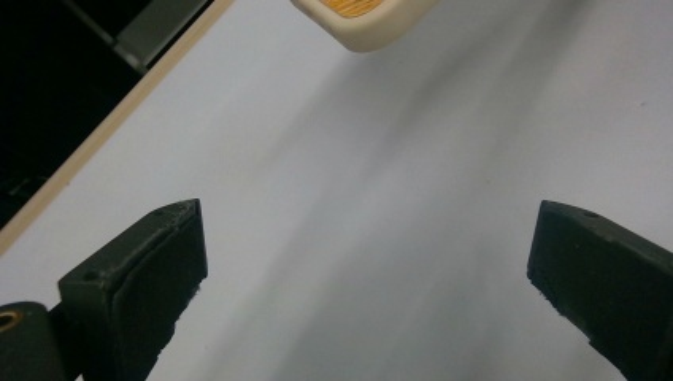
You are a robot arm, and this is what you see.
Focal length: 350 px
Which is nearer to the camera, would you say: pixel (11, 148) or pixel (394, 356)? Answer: pixel (394, 356)
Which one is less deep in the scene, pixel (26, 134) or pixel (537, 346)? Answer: pixel (537, 346)
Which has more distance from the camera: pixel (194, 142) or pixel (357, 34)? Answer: pixel (194, 142)
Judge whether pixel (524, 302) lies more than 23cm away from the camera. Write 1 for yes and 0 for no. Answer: 0
